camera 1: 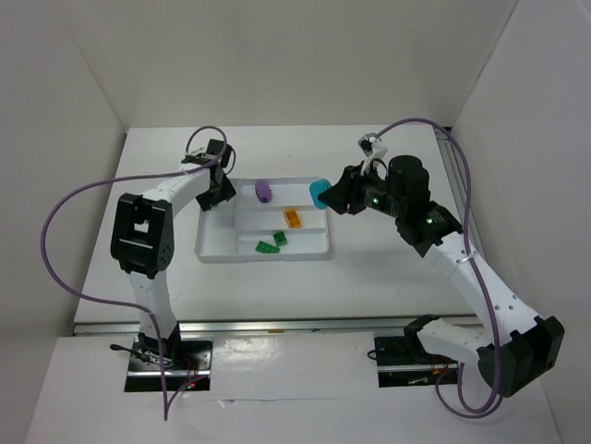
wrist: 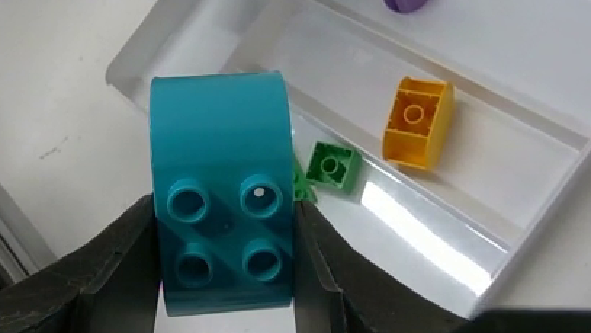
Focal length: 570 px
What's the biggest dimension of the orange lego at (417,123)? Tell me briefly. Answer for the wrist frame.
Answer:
That's around 0.066 m.
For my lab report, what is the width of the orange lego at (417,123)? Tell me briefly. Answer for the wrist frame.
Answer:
0.043 m wide.
